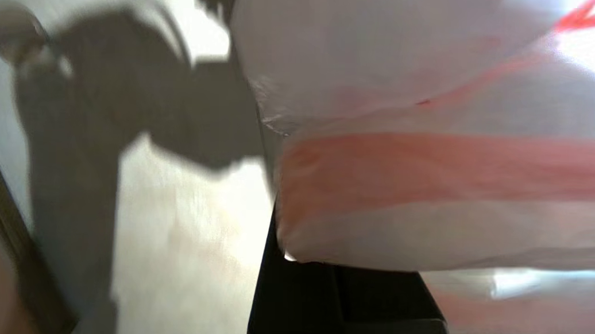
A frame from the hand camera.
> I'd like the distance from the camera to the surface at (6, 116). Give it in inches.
I'd estimate 15.9in.
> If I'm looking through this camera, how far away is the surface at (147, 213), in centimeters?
43.4cm, roughly.
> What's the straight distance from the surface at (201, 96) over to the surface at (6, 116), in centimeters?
approx 23.3cm
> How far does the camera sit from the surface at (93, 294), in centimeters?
The camera is 49.7cm from the surface at (93, 294).
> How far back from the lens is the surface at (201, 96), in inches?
Depth: 14.6in.
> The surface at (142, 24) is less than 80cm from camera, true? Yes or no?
yes
